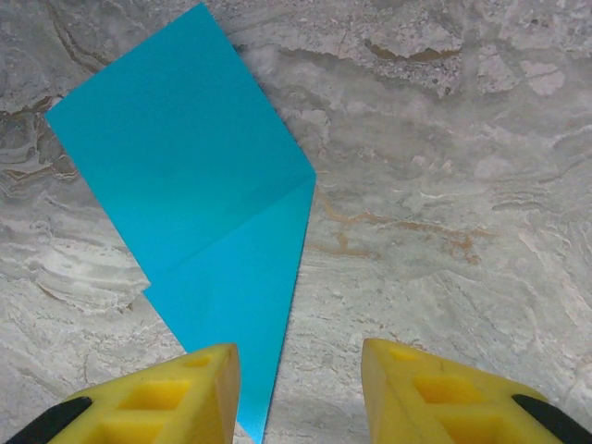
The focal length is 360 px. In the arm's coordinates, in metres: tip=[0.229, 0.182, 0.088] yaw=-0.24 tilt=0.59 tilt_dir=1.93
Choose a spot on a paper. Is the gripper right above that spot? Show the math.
Paper: at (200, 176)
Where the gripper would land: (358, 304)
Error right in the image ≈ -0.071 m
Error up in the image ≈ 0.061 m
Image right, in the arm's axes = (cos(yaw), sin(yaw)) = (cos(-0.24), sin(-0.24)) = (0.971, -0.238)
Image up, in the arm's axes = (-sin(yaw), cos(yaw)) = (0.238, 0.971)
Move = error right × image right + error up × image up = -0.071 × (0.971, -0.238) + 0.061 × (0.238, 0.971) = (-0.054, 0.076) m
Goal = tip + move = (0.229, 0.182) + (-0.054, 0.076) = (0.175, 0.258) m
Distance to move = √((-0.054)² + 0.076²) = 0.093 m
Lined up (within 0.02 m)? 0.093 ≥ 0.02, so no
